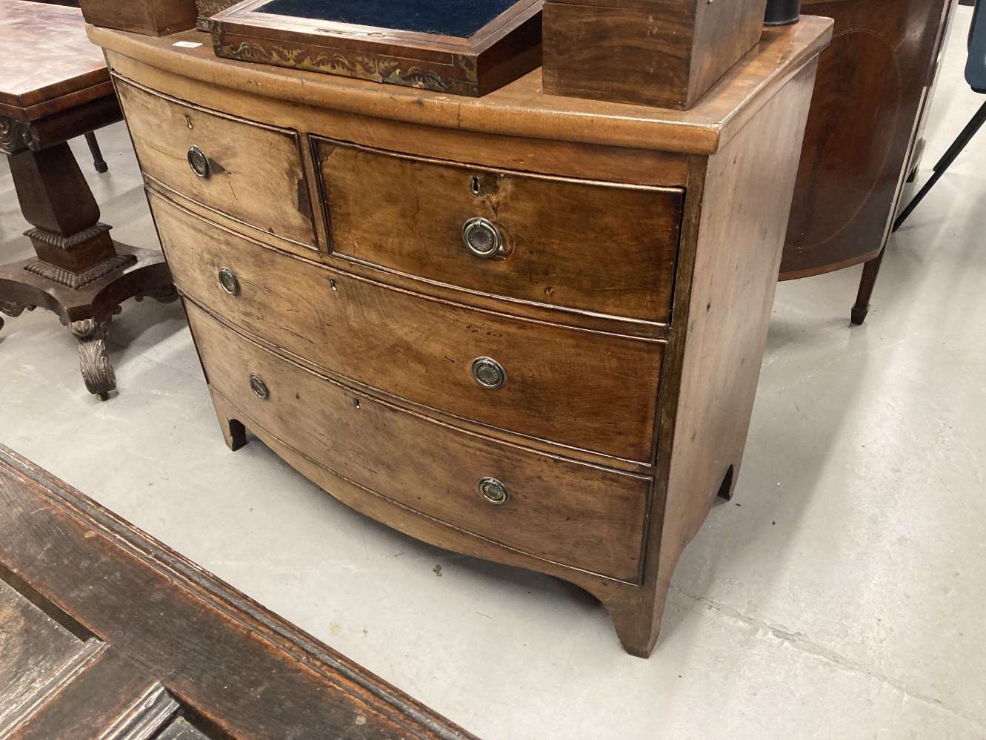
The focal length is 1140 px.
Which is closer to the camera if you compare the scrolled table foot at (94,357) and the drawer front at (428,343)? Use a full sentence.

The scrolled table foot at (94,357) and the drawer front at (428,343) differ in depth, and the closer of them is the drawer front.

